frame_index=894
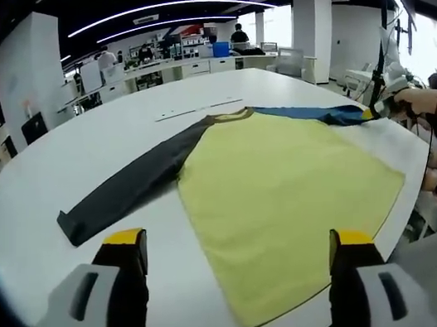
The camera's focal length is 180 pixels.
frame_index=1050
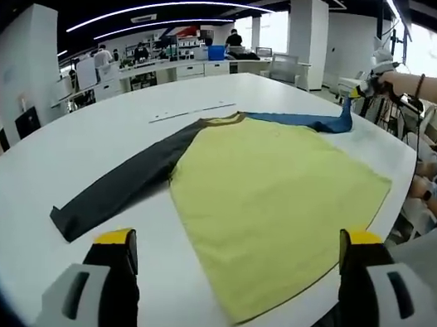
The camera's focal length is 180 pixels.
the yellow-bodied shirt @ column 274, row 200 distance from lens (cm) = 23.9
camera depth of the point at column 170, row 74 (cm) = 235.3
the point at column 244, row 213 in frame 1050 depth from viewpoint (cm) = 22.4
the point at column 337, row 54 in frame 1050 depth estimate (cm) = 317.6
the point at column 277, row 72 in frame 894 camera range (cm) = 247.5
